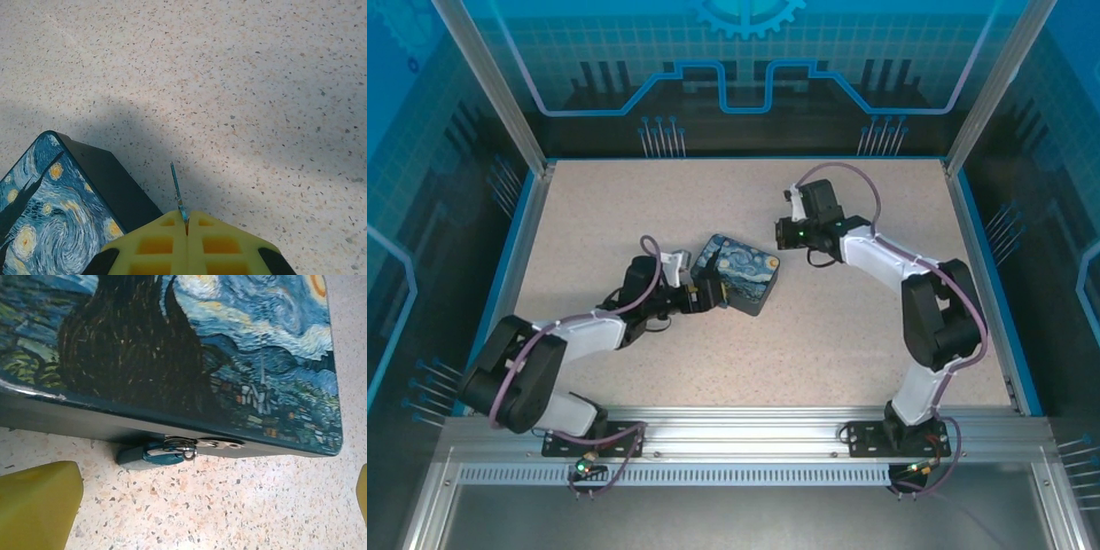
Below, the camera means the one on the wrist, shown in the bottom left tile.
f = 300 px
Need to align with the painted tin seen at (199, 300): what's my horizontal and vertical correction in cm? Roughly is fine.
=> left by 1 centimeter, up by 4 centimeters
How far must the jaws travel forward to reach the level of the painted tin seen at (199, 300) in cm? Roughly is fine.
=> around 5 centimeters
